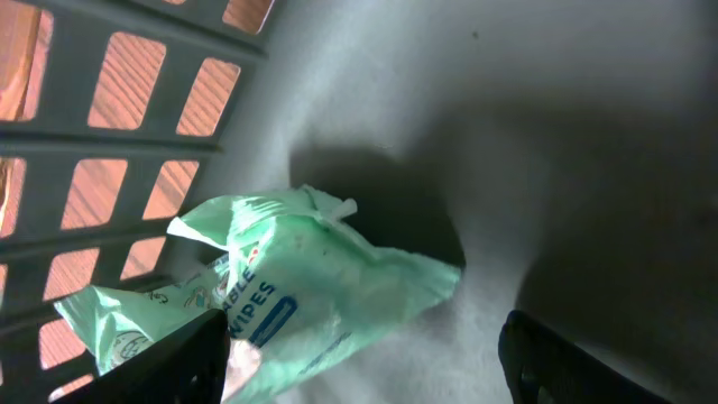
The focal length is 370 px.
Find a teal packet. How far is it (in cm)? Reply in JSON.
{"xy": [325, 291], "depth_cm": 9.4}
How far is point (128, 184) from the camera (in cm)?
11.3
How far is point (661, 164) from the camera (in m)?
0.079
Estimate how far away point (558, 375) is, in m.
0.069
